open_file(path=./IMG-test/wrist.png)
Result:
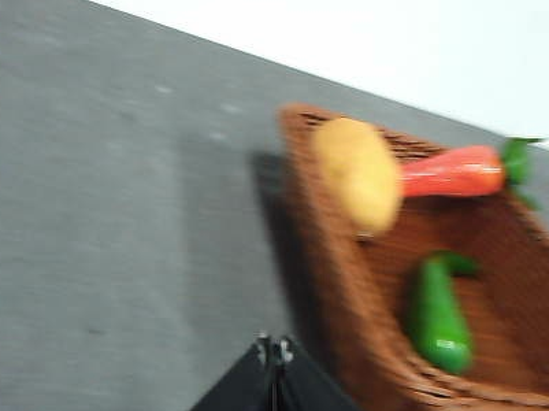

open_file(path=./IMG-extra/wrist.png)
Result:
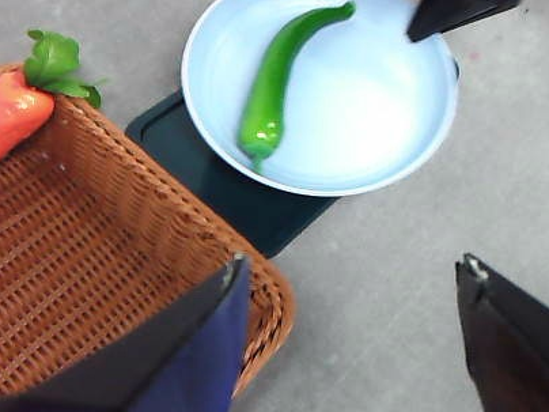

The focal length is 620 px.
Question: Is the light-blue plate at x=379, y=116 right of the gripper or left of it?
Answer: right

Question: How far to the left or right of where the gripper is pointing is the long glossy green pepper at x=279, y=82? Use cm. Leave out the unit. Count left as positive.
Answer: 6.1

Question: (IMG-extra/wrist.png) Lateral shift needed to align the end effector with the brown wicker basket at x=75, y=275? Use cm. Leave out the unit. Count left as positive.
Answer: 18.9

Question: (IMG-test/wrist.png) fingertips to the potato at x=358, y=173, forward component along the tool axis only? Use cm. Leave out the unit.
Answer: 26.9

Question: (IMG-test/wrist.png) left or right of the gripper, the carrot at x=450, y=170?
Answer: right

